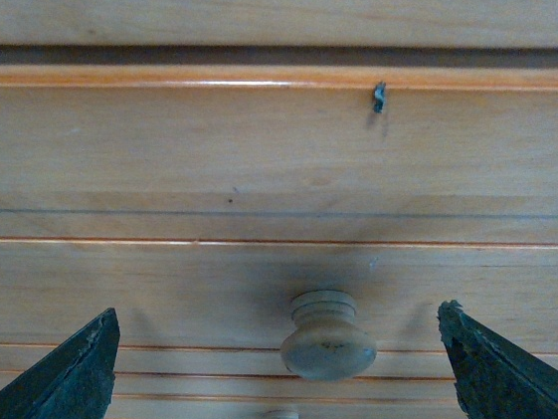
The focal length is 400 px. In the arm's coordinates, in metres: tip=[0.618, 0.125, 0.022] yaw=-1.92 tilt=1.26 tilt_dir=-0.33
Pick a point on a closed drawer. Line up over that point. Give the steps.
Closed drawer: at (221, 165)
Spot straight below the gripper: (271, 318)
Error right in the image: about -0.010 m
Error up in the image: about 0.004 m
Image right, in the arm's axes = (cos(yaw), sin(yaw)) = (cos(-1.92), sin(-1.92)) = (-0.342, -0.940)
Image up, in the arm's axes = (-sin(yaw), cos(yaw)) = (0.940, -0.342)
Move = error right * image right + error up * image up = -0.010 * (-0.342, -0.940) + 0.004 * (0.940, -0.342) = (0.007, 0.008) m
Goal = tip + move = (0.618, 0.125) + (0.007, 0.008) = (0.625, 0.133) m
Distance to move = sqrt(0.007^2 + 0.008^2) = 0.011 m
Lined up before the move (within 0.02 m)? 0.011 < 0.02, so yes
